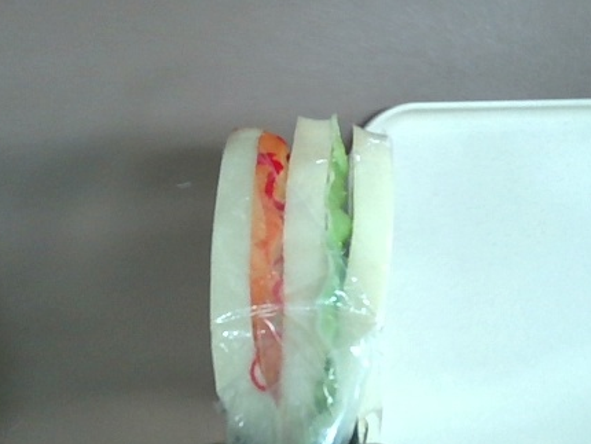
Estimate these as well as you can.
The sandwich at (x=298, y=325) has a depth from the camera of 121 millimetres.
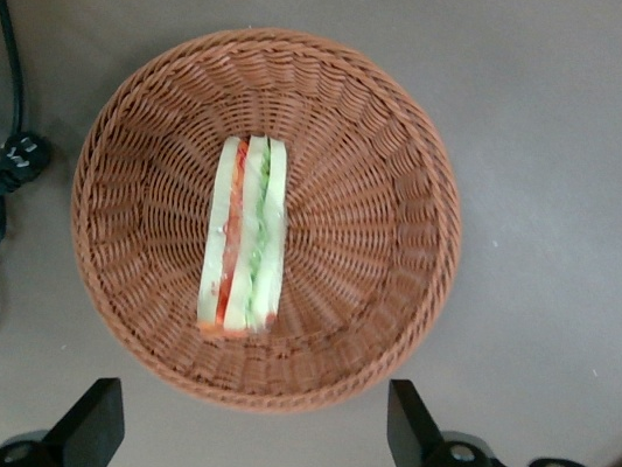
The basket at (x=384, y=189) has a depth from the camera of 370 millimetres.
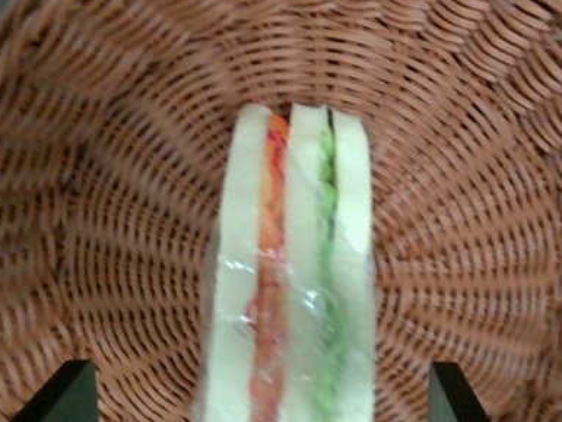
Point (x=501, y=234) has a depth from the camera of 234 millimetres.
